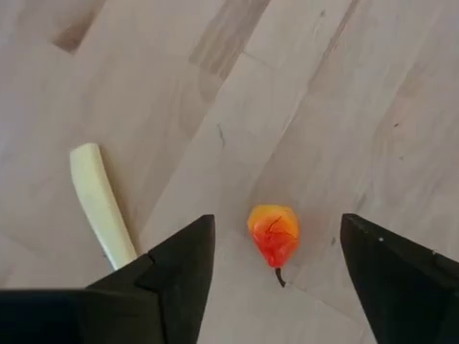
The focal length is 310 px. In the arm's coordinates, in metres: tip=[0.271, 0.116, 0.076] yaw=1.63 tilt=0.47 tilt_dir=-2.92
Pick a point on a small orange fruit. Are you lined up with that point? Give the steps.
Small orange fruit: at (273, 234)
Going straight down, the gripper lands at: (275, 220)
Offset right in the picture ≈ -0.001 m
Offset up in the picture ≈ -0.008 m
Picture right, in the arm's axes = (cos(yaw), sin(yaw)) = (cos(1.63), sin(1.63)) = (-0.059, 0.998)
Picture up, in the arm's axes = (-sin(yaw), cos(yaw)) = (-0.998, -0.059)
Move = offset right · picture right + offset up · picture up = -0.001 · (-0.059, 0.998) + (-0.008) · (-0.998, -0.059) = (0.008, -0.001) m
New position = tip + move = (0.271, 0.116) + (0.008, -0.001) = (0.279, 0.115) m
Length of the move = √(0.008² + (-0.001)²) = 0.008 m
Lined up (within 0.02 m)? 0.008 < 0.02, so yes
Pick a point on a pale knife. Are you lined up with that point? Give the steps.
Pale knife: at (100, 206)
Going straight down, the gripper lands at: (275, 220)
Offset right in the picture ≈ -0.103 m
Offset up in the picture ≈ 0.007 m
Picture right, in the arm's axes = (cos(yaw), sin(yaw)) = (cos(1.63), sin(1.63)) = (-0.059, 0.998)
Picture up, in the arm's axes = (-sin(yaw), cos(yaw)) = (-0.998, -0.059)
Move = offset right · picture right + offset up · picture up = -0.103 · (-0.059, 0.998) + 0.007 · (-0.998, -0.059) = (-0.001, -0.103) m
New position = tip + move = (0.271, 0.116) + (-0.001, -0.103) = (0.270, 0.013) m
Length of the move = √((-0.001)² + (-0.103)²) = 0.103 m
Lined up (within 0.02 m)? 0.103 ≥ 0.02, so no
